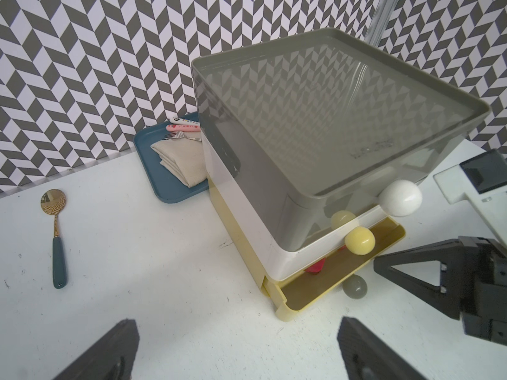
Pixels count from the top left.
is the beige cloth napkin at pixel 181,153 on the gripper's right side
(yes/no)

no

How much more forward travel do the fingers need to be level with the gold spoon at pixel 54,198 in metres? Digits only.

0.298

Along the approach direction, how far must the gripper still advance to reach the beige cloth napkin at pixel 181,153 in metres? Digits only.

0.359

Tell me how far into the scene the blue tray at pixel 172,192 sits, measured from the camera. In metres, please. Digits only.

0.408

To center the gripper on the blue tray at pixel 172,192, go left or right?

left

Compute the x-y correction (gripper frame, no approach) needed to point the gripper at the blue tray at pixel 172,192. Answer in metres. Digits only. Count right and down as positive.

-0.102, 0.081

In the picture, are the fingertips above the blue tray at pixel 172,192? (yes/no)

no

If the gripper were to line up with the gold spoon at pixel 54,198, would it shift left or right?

left

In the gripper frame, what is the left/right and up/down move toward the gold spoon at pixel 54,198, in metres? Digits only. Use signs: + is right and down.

-0.324, 0.088

